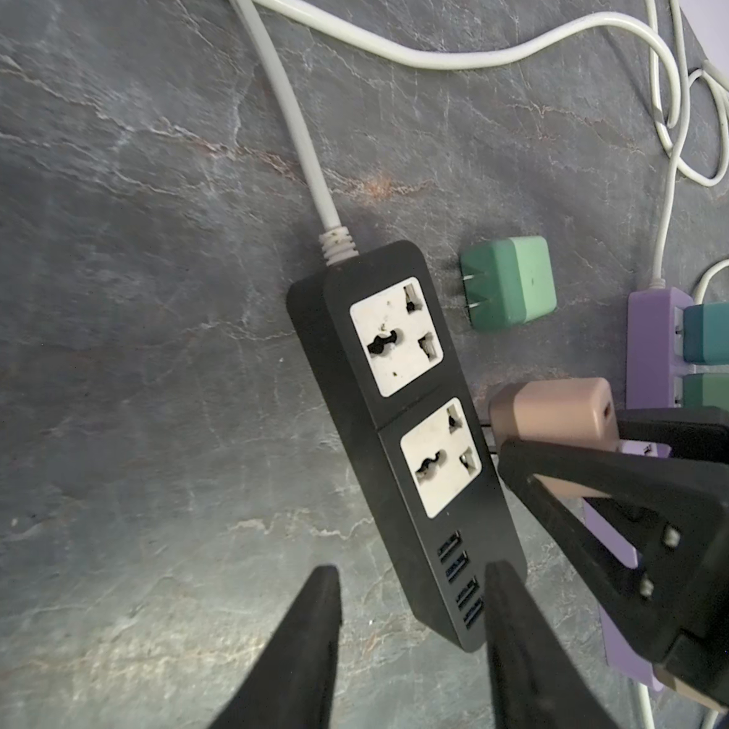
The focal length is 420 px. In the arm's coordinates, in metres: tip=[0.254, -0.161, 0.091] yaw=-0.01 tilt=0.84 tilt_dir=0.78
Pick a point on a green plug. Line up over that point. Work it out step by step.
Green plug: at (506, 267)
Going straight down, the gripper lands at: (268, 514)
Offset right in the picture ≈ 0.104 m
Offset up in the picture ≈ 0.099 m
Picture right, in the arm's axes = (cos(yaw), sin(yaw)) = (cos(-0.01), sin(-0.01)) = (1.000, -0.010)
Picture up, in the arm's axes = (-sin(yaw), cos(yaw)) = (0.010, 1.000)
Move = offset right × picture right + offset up × picture up = 0.104 × (1.000, -0.010) + 0.099 × (0.010, 1.000) = (0.105, 0.098) m
Goal = tip + move = (0.254, -0.161) + (0.105, 0.098) = (0.359, -0.063) m
Distance to move = √(0.105² + 0.098²) = 0.144 m
Lined up to begin with (within 0.02 m)? 0.144 ≥ 0.02, so no
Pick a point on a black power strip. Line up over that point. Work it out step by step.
Black power strip: at (366, 313)
Going straight down, the gripper lands at: (268, 514)
Offset right in the picture ≈ 0.022 m
Offset up in the picture ≈ 0.069 m
Picture right, in the arm's axes = (cos(yaw), sin(yaw)) = (cos(-0.01), sin(-0.01)) = (1.000, -0.010)
Picture up, in the arm's axes = (-sin(yaw), cos(yaw)) = (0.010, 1.000)
Move = offset right × picture right + offset up × picture up = 0.022 × (1.000, -0.010) + 0.069 × (0.010, 1.000) = (0.023, 0.069) m
Goal = tip + move = (0.254, -0.161) + (0.023, 0.069) = (0.277, -0.092) m
Distance to move = √(0.023² + 0.069²) = 0.073 m
Lined up to begin with (within 0.02 m)? 0.073 ≥ 0.02, so no
